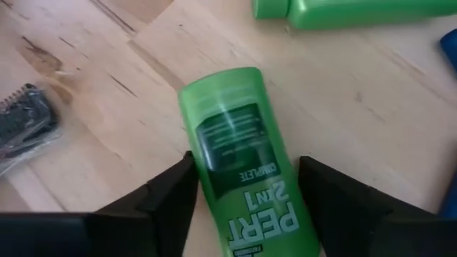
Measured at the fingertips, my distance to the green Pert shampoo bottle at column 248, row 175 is 3.1 cm.
